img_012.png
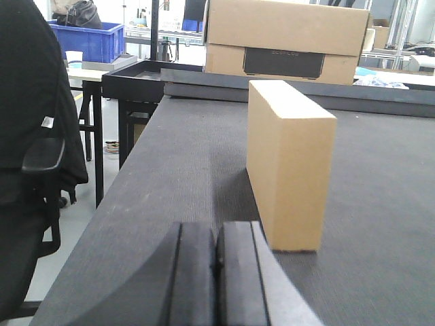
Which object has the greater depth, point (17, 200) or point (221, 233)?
point (17, 200)
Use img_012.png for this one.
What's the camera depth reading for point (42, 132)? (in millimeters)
983
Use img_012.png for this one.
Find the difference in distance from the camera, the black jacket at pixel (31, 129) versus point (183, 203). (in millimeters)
517
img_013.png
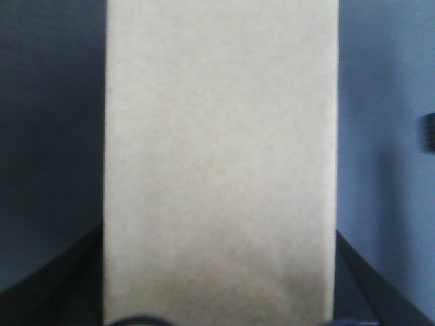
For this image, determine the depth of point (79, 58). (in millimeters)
203
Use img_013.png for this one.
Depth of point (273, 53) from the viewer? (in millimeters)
78
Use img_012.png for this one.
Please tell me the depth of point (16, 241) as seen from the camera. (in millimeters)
869
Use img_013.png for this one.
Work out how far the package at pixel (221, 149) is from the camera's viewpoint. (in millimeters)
78
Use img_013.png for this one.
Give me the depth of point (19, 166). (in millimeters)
184
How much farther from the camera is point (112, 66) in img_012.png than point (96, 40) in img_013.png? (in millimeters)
1433
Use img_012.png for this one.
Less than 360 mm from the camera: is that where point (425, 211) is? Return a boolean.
False
